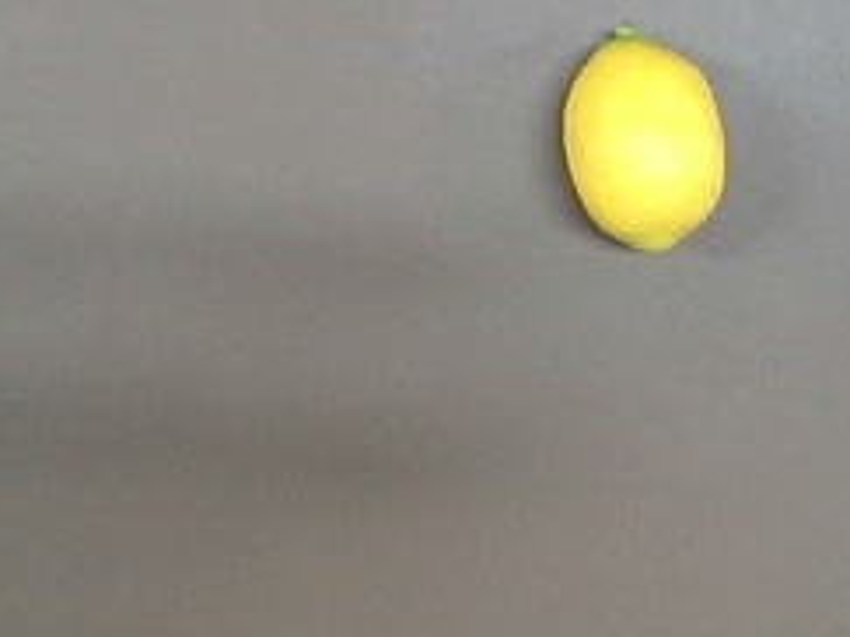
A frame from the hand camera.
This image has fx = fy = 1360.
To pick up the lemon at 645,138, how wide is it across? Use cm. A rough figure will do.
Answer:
About 6 cm.
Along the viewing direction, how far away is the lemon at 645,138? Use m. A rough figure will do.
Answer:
Depth: 0.52 m.
